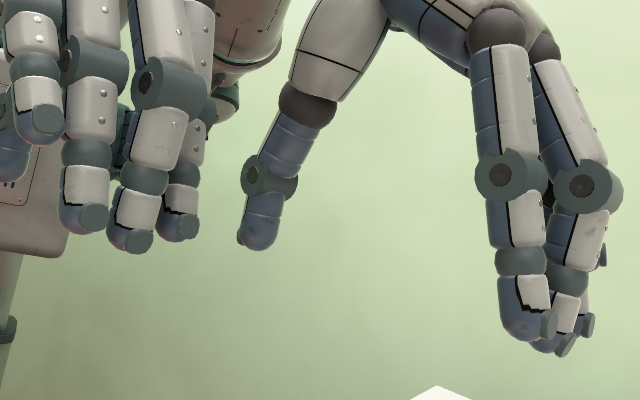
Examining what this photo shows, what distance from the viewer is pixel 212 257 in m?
1.42

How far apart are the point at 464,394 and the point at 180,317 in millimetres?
709

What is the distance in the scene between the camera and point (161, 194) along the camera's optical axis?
179 mm

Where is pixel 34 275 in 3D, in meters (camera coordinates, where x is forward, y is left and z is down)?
(1.737, 0.839, 0.222)

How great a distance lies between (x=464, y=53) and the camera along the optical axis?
0.18m

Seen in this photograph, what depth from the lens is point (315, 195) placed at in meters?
1.30

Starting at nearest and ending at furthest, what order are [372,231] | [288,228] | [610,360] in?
[610,360] < [372,231] < [288,228]

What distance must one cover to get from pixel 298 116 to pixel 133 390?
145.7 cm

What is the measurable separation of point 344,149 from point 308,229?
0.19m

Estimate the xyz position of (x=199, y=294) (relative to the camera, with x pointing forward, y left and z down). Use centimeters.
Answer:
(143.1, 29.2, 22.9)

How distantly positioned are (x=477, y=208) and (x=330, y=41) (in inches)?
38.27

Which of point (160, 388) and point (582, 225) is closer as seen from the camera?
point (582, 225)

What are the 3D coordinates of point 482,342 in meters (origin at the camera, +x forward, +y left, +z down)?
(1.096, -0.301, 0.264)

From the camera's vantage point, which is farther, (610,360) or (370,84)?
(370,84)

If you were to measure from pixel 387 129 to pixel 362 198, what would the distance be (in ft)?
0.50

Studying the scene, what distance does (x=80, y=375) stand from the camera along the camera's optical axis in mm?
1600

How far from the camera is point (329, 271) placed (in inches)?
49.83

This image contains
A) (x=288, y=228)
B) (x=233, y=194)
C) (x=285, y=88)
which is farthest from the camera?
(x=233, y=194)

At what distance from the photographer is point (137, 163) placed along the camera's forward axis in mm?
172

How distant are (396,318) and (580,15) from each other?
2.177 feet

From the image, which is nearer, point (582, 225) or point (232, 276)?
point (582, 225)

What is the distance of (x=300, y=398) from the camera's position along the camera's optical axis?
49.91 inches

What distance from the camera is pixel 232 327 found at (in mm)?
1373
